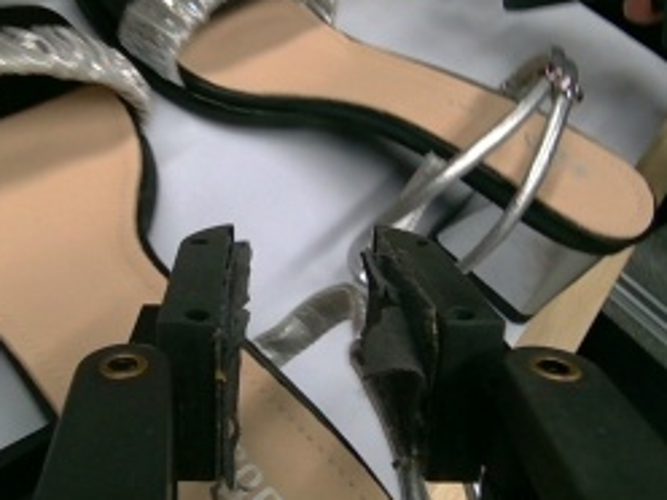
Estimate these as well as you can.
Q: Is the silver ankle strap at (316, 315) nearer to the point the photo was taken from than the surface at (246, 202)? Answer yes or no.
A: Yes
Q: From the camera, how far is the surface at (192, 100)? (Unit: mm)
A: 230 mm
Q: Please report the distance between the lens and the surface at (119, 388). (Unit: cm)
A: 6.5 cm
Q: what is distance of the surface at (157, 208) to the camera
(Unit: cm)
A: 20.5 cm
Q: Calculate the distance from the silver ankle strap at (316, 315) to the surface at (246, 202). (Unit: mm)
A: 91 mm
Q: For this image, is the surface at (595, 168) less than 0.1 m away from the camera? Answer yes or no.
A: No
